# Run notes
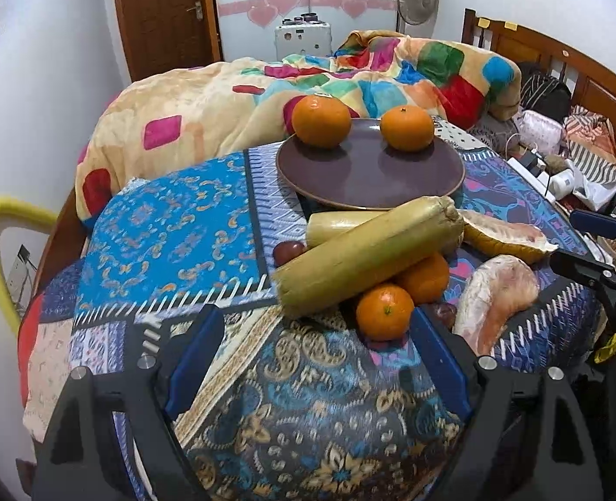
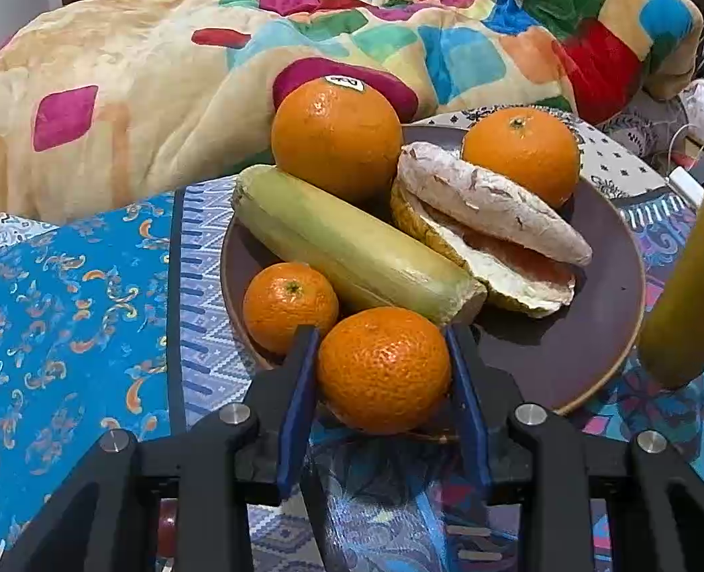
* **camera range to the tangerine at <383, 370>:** 4 in
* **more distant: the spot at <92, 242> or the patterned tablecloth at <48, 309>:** the spot at <92, 242>
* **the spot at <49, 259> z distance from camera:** 8 in
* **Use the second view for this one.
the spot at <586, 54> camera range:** 18 in
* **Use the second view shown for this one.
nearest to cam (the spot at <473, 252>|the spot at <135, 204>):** the spot at <473, 252>
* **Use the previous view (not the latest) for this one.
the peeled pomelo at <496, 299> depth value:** 5 in
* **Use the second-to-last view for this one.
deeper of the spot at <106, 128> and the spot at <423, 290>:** the spot at <106, 128>
